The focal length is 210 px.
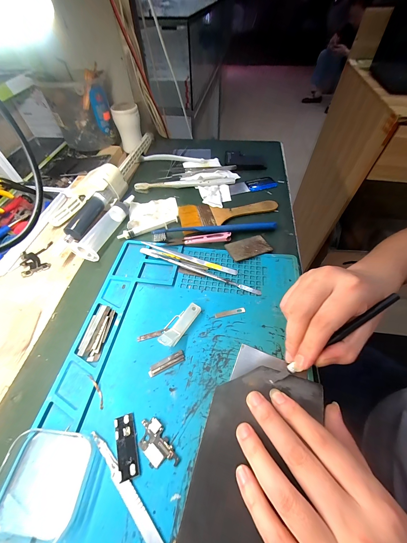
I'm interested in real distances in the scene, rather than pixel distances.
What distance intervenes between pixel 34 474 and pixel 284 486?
0.623ft

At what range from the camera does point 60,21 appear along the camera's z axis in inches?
15.40

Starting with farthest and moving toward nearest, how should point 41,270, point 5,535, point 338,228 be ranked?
point 338,228 → point 41,270 → point 5,535

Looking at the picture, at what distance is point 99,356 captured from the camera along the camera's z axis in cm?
22.5

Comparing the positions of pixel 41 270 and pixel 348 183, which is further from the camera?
pixel 348 183

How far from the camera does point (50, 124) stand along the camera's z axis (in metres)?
0.495

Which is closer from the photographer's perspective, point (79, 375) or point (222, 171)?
point (79, 375)

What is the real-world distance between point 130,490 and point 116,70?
2.181ft

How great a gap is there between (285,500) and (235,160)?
1.559ft

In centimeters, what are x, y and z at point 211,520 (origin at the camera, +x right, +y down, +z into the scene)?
(0.5, 16.8, 14.4)

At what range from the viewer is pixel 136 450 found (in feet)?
0.586

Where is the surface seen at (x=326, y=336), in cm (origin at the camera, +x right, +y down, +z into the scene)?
(10.6, 5.5, 18.4)

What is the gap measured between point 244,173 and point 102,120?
0.309 meters

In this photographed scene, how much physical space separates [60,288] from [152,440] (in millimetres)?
215

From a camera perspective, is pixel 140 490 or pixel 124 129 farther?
pixel 124 129

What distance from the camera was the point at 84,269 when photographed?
297mm

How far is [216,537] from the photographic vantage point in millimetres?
138

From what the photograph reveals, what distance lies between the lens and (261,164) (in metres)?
0.425

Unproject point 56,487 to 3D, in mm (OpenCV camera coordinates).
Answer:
(-113, 166, 165)

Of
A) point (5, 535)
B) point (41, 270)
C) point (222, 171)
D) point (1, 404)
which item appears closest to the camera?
point (5, 535)

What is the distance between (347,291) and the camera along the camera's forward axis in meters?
0.184

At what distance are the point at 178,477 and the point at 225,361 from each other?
97 millimetres

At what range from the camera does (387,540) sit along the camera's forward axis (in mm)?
119
